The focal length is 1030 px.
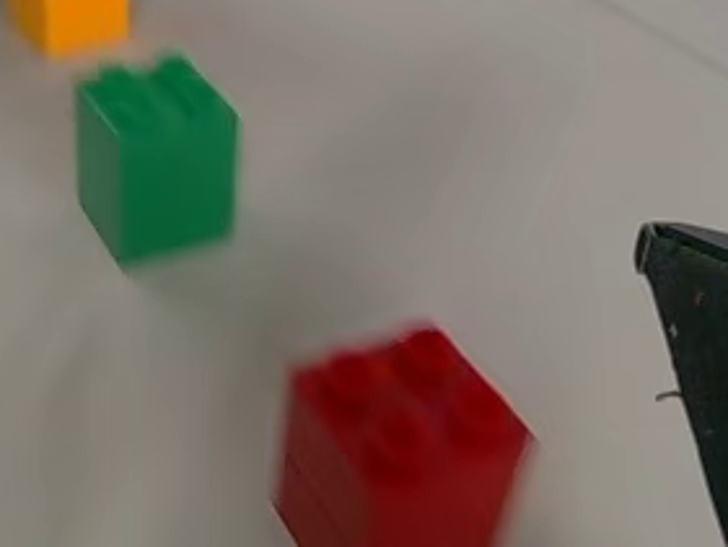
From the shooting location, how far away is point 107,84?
246 mm

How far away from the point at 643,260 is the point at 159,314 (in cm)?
15.6

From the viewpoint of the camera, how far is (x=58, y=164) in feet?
0.936

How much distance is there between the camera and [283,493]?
0.652 ft

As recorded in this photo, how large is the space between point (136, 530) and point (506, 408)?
0.074m

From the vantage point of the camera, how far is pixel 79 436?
211 mm

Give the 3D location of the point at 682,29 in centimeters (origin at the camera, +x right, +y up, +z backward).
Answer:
(12.2, 9.4, -40.1)

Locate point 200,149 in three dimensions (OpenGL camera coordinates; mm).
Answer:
(-39, 30, -243)

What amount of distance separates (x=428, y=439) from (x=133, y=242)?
10.6 cm

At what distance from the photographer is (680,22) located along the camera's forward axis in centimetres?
40.8

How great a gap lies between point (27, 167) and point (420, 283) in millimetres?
117

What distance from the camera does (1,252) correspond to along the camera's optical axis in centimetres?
25.4

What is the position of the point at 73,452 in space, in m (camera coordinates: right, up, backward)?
(-0.060, -0.037, -0.208)

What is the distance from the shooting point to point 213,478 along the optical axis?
0.681 ft

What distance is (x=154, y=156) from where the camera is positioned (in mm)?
237

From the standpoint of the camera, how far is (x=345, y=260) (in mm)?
269
